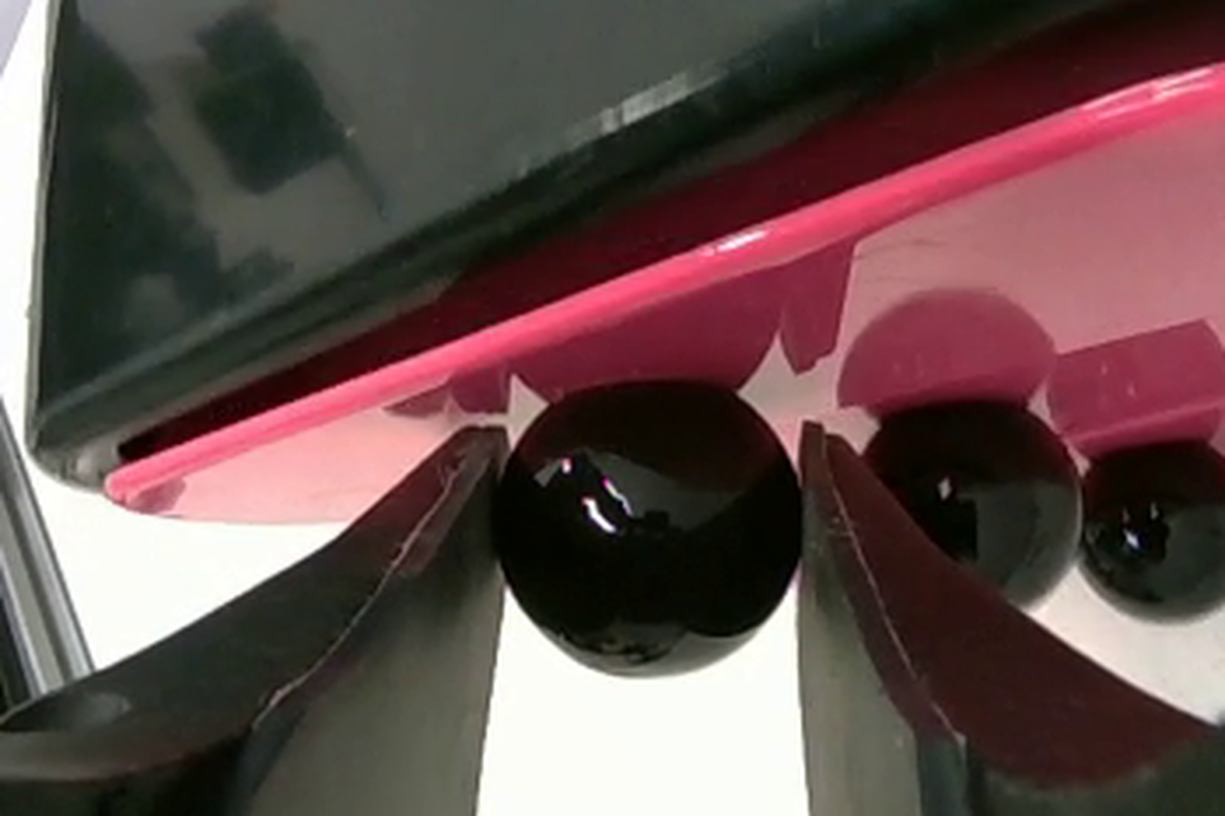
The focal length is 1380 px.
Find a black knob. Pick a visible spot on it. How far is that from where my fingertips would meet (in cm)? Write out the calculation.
Where the fingertips would meet: pixel (656, 464), depth ≈ 14.9 cm
Black knob: pixel (649, 499), depth ≈ 12.7 cm
Forward = object depth − fingertip depth = 12.7 − 14.9 = -2.2 cm
Right of the fingertips ≈ 0.0 cm
Down from the fingertips ≈ 0.1 cm
Straight-line distance = √(forward² + right² + down²) = √((-2.2)² + 0.0² + 0.1²) = 2.2 cm
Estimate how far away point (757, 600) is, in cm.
13.2
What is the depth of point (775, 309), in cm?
11.2
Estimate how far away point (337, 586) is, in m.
0.097
